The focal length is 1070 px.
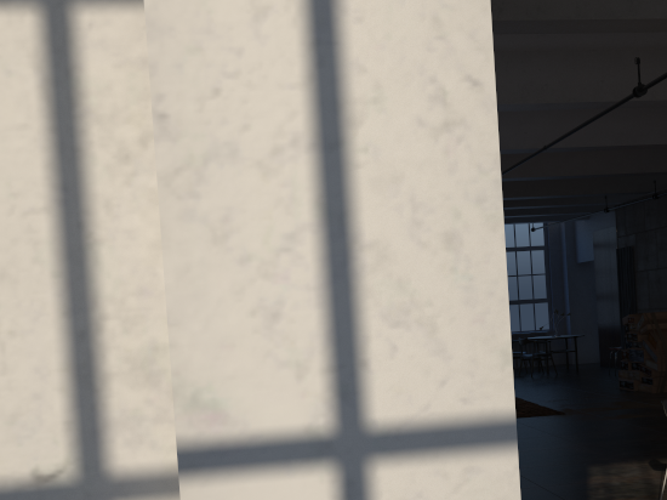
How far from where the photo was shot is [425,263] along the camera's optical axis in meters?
1.29

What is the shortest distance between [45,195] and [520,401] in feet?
52.1

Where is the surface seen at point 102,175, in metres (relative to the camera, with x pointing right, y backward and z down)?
(-0.29, -1.40, -0.09)

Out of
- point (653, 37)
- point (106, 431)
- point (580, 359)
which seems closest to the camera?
point (106, 431)

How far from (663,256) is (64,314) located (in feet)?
57.7

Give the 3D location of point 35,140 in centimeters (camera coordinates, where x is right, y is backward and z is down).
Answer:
(-36, -139, -13)

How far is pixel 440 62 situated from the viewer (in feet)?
4.27

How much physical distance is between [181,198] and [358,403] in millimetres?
312

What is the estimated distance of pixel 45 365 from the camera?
54.1 inches

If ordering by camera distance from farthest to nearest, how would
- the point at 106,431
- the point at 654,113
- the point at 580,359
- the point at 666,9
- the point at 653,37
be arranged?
the point at 580,359, the point at 654,113, the point at 653,37, the point at 666,9, the point at 106,431

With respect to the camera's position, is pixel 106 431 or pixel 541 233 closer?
pixel 106 431

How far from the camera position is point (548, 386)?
19.6 metres

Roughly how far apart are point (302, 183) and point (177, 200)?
14 cm

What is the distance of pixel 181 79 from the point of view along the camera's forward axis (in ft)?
4.19

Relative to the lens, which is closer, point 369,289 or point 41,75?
point 369,289

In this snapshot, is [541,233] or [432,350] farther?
[541,233]

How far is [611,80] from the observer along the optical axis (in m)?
10.4

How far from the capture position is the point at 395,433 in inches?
50.0

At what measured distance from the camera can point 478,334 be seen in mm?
1285

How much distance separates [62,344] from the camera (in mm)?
1378

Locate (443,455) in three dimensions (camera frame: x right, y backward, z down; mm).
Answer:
(131, -1272, 247)

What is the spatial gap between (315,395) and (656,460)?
30.3 ft

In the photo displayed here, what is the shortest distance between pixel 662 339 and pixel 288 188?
1630cm
